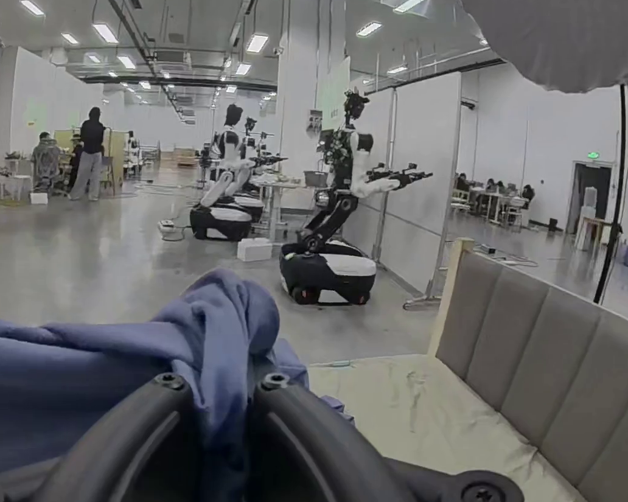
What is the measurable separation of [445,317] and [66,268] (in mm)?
2882

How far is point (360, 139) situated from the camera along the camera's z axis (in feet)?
7.356

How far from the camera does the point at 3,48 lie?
397.0cm

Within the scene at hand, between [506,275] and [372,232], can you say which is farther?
[372,232]

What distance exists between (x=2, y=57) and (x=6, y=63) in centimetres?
18.0

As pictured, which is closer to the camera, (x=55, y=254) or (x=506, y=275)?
(x=506, y=275)

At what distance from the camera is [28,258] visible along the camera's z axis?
241.8cm

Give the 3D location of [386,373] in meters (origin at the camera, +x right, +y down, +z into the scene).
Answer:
(0.219, 0.349, 0.969)

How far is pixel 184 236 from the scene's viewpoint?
391.5cm

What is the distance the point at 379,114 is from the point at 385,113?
0.142 metres

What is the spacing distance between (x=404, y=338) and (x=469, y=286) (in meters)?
1.364

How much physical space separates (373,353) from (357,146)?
1312 millimetres

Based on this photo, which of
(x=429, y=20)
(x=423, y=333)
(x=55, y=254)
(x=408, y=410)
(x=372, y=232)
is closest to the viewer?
(x=408, y=410)

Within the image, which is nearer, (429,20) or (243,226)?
(243,226)

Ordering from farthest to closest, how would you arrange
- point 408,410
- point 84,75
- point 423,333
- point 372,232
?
point 84,75 → point 372,232 → point 423,333 → point 408,410

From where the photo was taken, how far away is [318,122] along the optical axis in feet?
19.194

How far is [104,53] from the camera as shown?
19.439 feet

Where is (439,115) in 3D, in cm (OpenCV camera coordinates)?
(103.9, -102.1, 254.9)

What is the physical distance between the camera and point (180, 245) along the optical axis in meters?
3.550

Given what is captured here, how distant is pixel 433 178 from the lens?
270.3cm

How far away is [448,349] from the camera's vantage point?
1041 mm

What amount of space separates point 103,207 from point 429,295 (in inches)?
191.30

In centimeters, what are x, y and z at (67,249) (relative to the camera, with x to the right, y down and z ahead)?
(-243.1, 3.2, 285.2)
